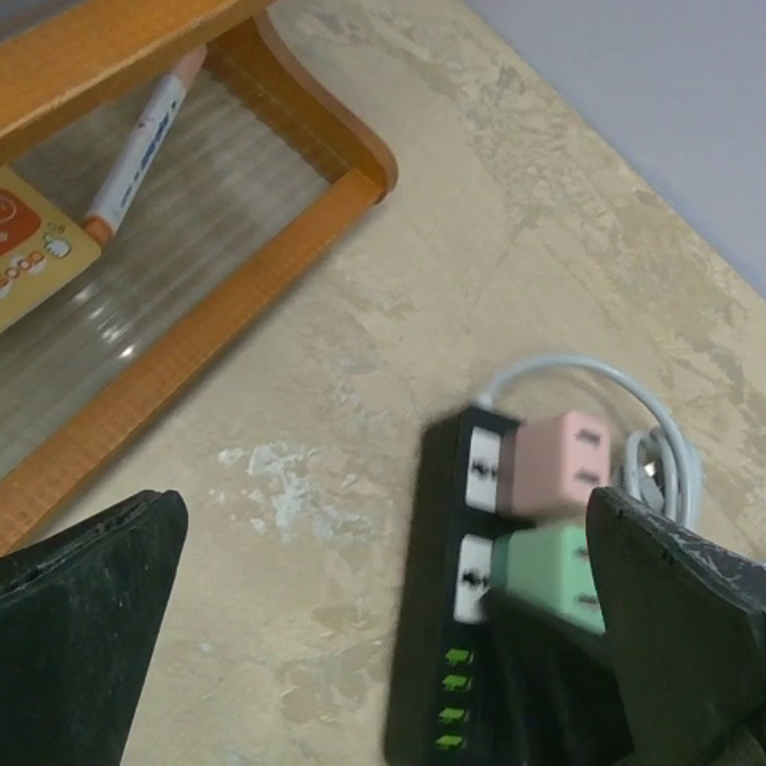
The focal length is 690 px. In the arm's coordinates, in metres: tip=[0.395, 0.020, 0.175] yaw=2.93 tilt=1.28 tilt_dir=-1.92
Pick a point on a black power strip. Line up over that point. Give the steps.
Black power strip: pixel (447, 726)
Going straight down, the gripper lands at: (232, 595)
Offset right in the image ≈ 0.079 m
Offset up in the image ≈ -0.049 m
Image right, in the arm's axes = (cos(yaw), sin(yaw)) = (cos(2.93), sin(2.93)) = (-0.978, 0.210)
Image up, in the arm's axes = (-sin(yaw), cos(yaw)) = (-0.210, -0.978)
Move = offset right × image right + offset up × image up = 0.079 × (-0.978, 0.210) + (-0.049) × (-0.210, -0.978) = (-0.067, 0.065) m
New position = tip + move = (0.395, 0.020) + (-0.067, 0.065) = (0.328, 0.085) m
Length of the move = √((-0.067)² + 0.065²) = 0.093 m
Already lined up (within 0.02 m)? 0.093 ≥ 0.02, so no
